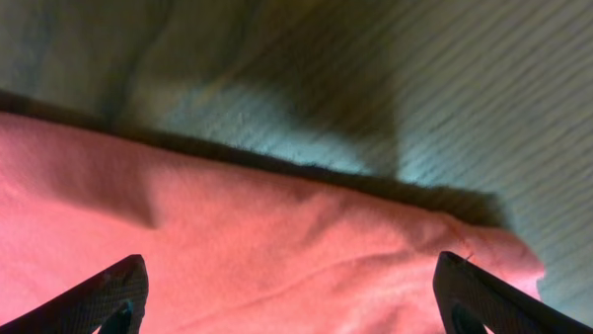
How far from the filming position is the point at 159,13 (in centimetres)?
8.9

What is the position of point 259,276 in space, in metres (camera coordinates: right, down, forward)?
(-0.014, 0.041, 0.121)

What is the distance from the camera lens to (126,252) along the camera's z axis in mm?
117

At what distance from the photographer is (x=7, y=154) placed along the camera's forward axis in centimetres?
9.7

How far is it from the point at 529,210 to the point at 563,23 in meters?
0.06

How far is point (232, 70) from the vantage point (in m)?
0.10

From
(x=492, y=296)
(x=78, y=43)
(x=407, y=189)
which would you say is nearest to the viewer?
(x=492, y=296)

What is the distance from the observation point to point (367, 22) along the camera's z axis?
91 millimetres

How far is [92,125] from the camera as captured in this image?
0.337 feet

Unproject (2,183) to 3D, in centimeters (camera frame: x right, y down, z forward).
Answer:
(-9.6, 0.5, 10.1)

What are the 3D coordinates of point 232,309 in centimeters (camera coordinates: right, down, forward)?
(-2.6, 5.8, 13.0)

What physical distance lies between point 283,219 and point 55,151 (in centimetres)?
7.7

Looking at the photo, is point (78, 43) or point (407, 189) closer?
point (78, 43)

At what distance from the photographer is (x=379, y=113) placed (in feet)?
0.34

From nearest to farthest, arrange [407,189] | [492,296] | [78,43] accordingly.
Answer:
[492,296] → [78,43] → [407,189]

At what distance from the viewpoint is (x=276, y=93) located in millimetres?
99

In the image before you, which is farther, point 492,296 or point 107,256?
point 107,256

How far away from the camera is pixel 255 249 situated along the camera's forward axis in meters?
0.12

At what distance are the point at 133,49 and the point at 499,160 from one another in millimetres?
123

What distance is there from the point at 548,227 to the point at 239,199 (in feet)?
0.38

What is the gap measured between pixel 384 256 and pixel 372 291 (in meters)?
0.02

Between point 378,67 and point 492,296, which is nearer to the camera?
point 492,296
